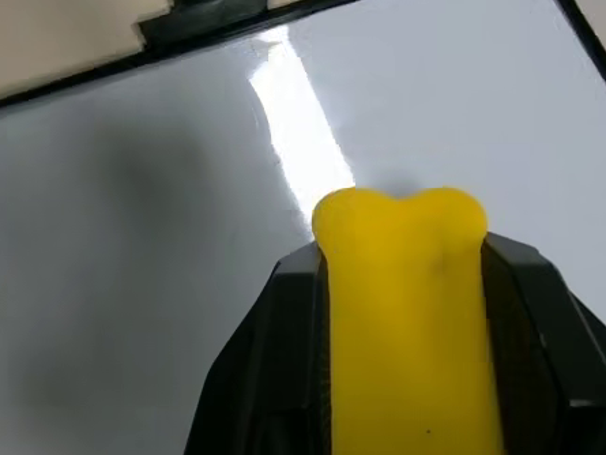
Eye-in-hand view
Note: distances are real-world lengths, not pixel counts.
Judging from the image, how far is the point at (554, 6) from the point at (3, 275)? A rough figure will do. The direct distance between the point at (554, 6) and the point at (3, 275) works out to 132 mm.
What's the depth of the point at (554, 6) in this frame? A rough figure will do. The estimated depth of the point at (554, 6) from the camera is 120 mm.
does the yellow eraser seen at (407, 334) sit closer to the lens than the point at (136, 154) does Yes.
Tell me the distance from the viewpoint to the point at (467, 120). A rough figure will do. The image puts the point at (467, 120) at a depth of 114 mm.
Which is further into the scene, the point at (392, 422) or the point at (3, 275)? Comparing the point at (392, 422) with the point at (3, 275), the object at greater depth is the point at (3, 275).
how far is the yellow eraser seen at (407, 334) from the point at (392, 422) in real life
A rough figure will do. The vector from the point at (392, 422) to the yellow eraser seen at (407, 334) has a length of 14 mm.
